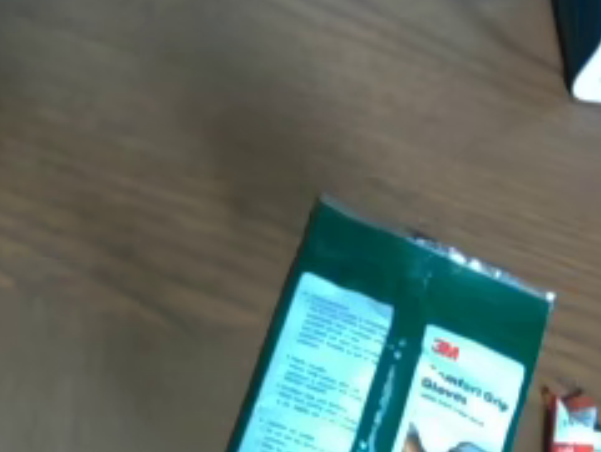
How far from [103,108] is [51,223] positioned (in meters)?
0.069

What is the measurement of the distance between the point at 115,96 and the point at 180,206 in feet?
0.226

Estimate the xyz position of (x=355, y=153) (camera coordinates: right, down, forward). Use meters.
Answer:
(0.030, -0.039, 0.457)

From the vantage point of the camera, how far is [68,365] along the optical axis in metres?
0.375

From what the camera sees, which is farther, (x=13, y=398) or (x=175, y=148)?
(x=175, y=148)

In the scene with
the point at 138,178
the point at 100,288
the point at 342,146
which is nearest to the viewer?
the point at 100,288

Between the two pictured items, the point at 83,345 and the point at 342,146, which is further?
the point at 342,146

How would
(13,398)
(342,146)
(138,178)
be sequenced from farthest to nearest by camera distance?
(342,146) > (138,178) > (13,398)

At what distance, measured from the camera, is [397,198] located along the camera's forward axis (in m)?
0.454

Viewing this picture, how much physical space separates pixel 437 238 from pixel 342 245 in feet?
0.187

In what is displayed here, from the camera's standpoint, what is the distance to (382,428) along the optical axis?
0.392 metres

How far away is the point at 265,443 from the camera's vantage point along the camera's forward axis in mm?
378

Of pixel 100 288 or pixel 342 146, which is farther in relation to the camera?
pixel 342 146

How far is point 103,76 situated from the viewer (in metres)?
0.436

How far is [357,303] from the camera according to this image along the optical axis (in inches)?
16.44

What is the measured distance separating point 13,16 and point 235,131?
129mm

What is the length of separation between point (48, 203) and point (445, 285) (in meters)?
0.209

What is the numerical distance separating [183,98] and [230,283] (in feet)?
0.347

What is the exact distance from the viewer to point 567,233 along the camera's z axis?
18.68 inches

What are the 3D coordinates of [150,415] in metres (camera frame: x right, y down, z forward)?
(-0.071, 0.090, 0.376)

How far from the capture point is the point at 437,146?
1.554 feet

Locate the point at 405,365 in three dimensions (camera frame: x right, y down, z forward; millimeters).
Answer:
(53, 71, 408)

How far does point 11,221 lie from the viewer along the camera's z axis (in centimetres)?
39.5
